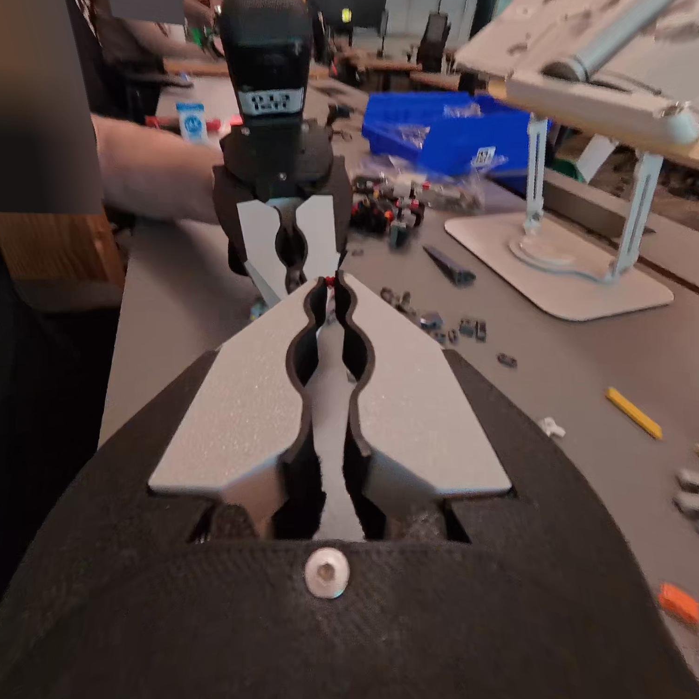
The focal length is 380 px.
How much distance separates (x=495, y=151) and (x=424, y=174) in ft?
0.62

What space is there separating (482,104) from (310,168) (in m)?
0.76

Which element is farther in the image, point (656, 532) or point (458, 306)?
point (458, 306)

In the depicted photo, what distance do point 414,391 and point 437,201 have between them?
1.732 ft

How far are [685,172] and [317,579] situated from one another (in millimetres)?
4708

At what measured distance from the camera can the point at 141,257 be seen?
38.7cm

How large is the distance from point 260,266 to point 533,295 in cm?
29.5

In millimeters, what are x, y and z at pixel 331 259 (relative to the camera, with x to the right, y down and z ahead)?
(-12, -57, 229)

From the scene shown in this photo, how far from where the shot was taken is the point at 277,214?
22.9 centimetres

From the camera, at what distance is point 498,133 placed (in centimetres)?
63.5

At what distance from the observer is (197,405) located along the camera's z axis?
0.08 metres

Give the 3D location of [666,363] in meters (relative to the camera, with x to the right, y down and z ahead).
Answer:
(0.267, 0.009, 0.334)

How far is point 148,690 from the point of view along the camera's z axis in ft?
0.14

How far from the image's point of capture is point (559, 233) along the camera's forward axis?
50.6 cm

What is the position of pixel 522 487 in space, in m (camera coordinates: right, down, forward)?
(0.029, 0.023, 0.068)

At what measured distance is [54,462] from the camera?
273mm

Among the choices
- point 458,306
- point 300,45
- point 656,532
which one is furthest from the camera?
point 458,306

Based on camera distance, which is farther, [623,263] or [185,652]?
[623,263]

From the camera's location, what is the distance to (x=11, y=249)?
2.067ft

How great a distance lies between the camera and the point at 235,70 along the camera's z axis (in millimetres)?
178

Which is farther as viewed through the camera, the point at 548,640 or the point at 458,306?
the point at 458,306

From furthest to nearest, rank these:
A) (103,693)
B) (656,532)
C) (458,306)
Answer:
(458,306)
(656,532)
(103,693)
